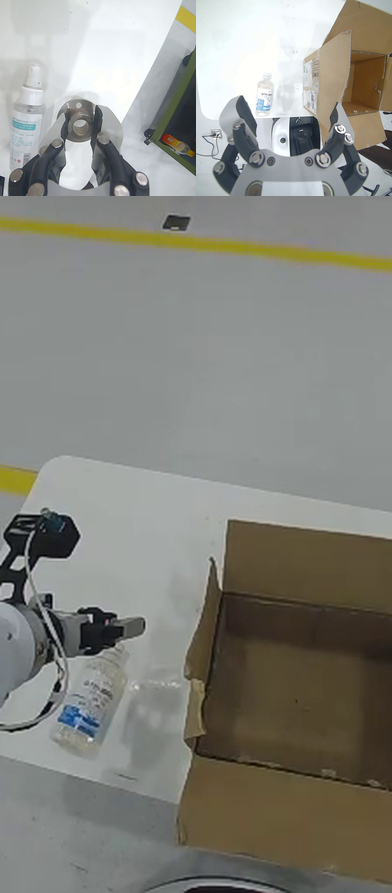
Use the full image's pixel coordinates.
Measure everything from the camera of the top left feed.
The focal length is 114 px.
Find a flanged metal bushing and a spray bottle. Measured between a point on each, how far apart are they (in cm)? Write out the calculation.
Flanged metal bushing: pixel (76, 105), depth ≈ 12.9 cm
Spray bottle: pixel (25, 127), depth ≈ 13.4 cm
Gap in the image plane ≈ 6.6 cm
Depth gap = 13.4 - 12.9 = 0.5 cm
Total distance = √(gap in the image plane² + depth gap²) = √(6.6² + 0.5²) = 6.6 cm
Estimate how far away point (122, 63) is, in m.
0.14
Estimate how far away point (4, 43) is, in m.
0.14
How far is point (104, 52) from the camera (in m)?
0.14
